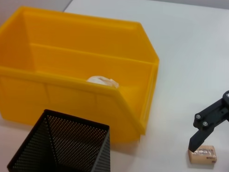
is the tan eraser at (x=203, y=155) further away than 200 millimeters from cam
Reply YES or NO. YES
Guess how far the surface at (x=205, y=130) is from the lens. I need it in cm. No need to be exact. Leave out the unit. 28
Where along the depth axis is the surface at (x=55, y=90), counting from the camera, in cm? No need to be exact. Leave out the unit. 33
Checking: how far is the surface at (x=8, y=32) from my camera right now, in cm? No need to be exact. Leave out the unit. 39
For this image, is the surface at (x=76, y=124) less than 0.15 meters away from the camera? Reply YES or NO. NO
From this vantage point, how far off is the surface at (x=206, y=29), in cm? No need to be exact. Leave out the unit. 60
